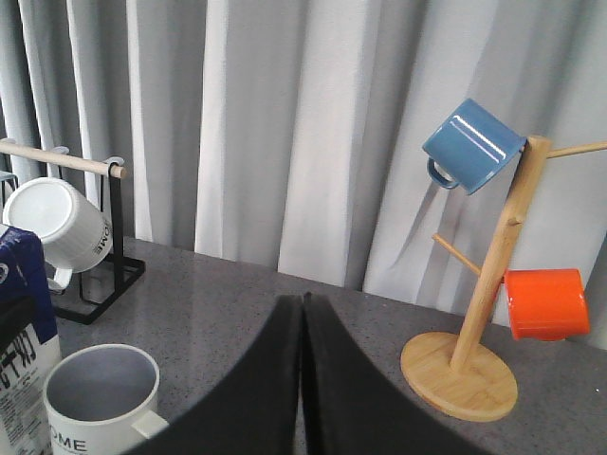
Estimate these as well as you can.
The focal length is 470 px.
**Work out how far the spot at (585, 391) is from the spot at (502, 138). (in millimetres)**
Approximately 343 millimetres.

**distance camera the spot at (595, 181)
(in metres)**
Approximately 0.542 metres.

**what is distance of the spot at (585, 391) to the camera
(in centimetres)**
Approximately 55.7 centimetres.

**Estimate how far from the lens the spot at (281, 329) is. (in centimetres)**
Approximately 9.3 centimetres.

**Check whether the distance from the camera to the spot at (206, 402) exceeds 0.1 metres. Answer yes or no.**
No.

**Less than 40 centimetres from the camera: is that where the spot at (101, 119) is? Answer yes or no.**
No.

